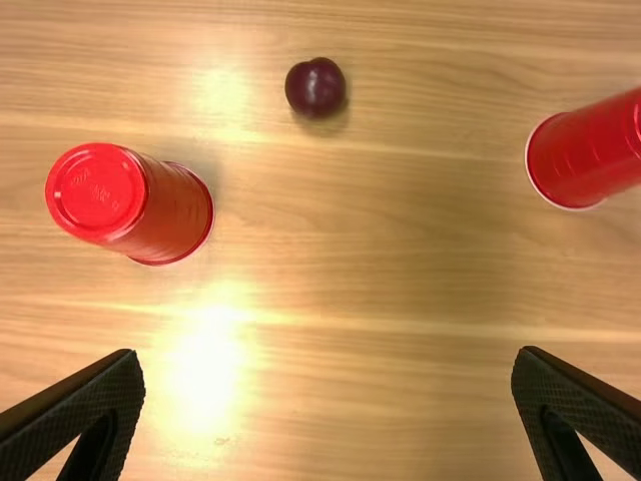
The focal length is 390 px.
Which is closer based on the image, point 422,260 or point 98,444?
point 98,444

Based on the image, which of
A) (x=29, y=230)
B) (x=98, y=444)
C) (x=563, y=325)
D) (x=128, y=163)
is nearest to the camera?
(x=98, y=444)

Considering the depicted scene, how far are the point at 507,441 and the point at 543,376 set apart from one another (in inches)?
13.96

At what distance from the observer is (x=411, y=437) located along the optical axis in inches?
13.92

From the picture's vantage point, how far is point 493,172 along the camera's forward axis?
1.221 ft

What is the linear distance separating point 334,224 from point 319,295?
6.5 cm

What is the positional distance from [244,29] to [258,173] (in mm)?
138

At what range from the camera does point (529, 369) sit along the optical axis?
0.075 meters

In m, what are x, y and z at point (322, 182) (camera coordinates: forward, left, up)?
(0.362, 0.002, 0.051)

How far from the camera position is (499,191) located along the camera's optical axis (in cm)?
37.2

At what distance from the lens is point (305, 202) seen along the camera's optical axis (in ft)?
1.181

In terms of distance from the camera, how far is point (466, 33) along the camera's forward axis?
37.8 centimetres

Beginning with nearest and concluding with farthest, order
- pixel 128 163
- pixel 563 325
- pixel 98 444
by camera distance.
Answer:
pixel 98 444 → pixel 128 163 → pixel 563 325

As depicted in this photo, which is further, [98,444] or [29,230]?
[29,230]

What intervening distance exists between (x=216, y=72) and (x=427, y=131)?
20.4 cm

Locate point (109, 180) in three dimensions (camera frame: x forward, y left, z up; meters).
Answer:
(0.241, 0.133, 0.036)

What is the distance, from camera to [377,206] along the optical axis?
0.364 m

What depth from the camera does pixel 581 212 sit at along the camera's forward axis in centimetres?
37.5

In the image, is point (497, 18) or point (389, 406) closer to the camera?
point (389, 406)

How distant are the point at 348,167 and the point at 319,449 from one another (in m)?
0.256

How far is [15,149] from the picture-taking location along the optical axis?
0.347m

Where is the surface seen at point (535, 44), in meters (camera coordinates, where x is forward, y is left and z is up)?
(0.382, -0.208, 0.191)

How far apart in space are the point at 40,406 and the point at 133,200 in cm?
20.0
